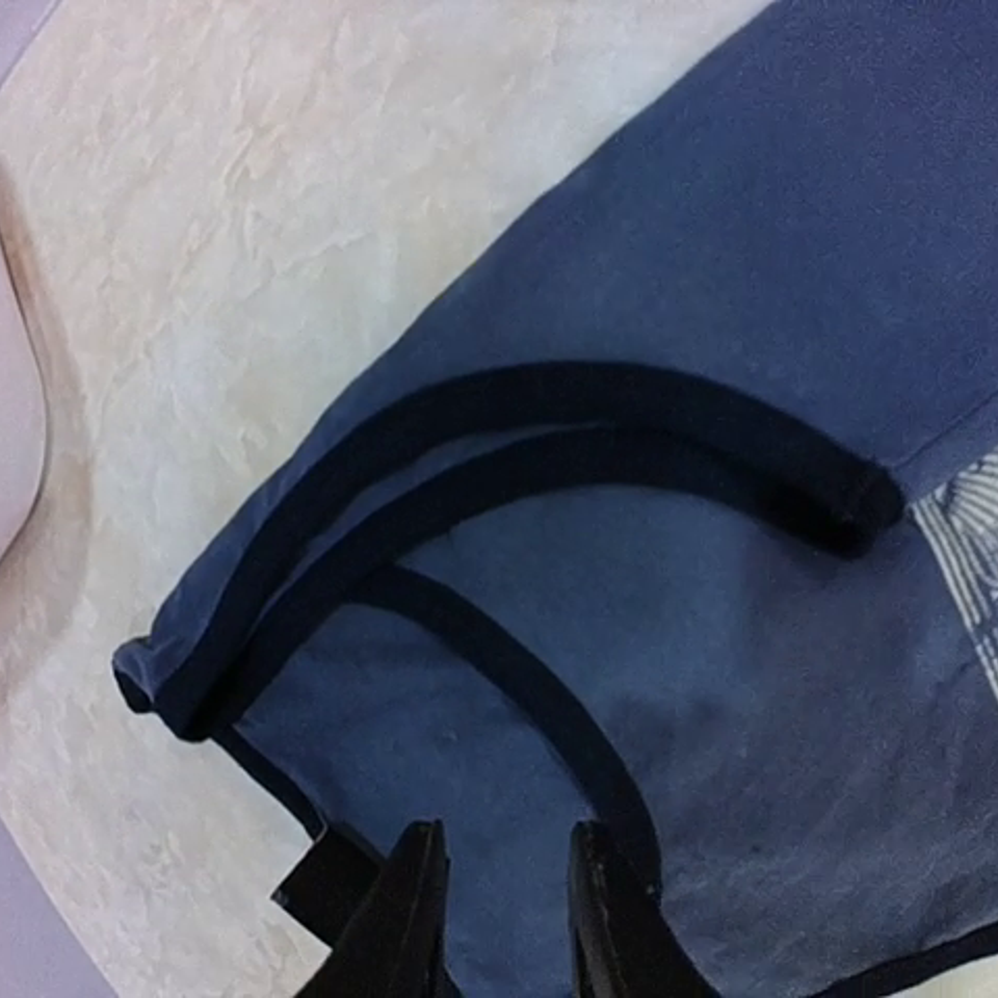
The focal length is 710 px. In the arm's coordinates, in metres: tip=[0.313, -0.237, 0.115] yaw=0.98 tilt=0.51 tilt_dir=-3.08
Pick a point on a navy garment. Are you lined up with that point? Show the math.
Navy garment: pixel (710, 539)
Where the gripper would land: (630, 658)
Error right in the image ≈ 0.022 m
Error up in the image ≈ 0.036 m
Image right, in the arm's axes = (cos(yaw), sin(yaw)) = (cos(0.98), sin(0.98)) = (0.557, 0.830)
Image up, in the arm's axes = (-sin(yaw), cos(yaw)) = (-0.830, 0.557)
Move = error right · image right + error up · image up = 0.022 · (0.557, 0.830) + 0.036 · (-0.830, 0.557) = (-0.018, 0.038) m
Target = tip + move = (0.313, -0.237) + (-0.018, 0.038) = (0.295, -0.199) m
Distance to move = √((-0.018)² + 0.038²) = 0.042 m
Lined up (within 0.02 m)? 0.042 ≥ 0.02, so no
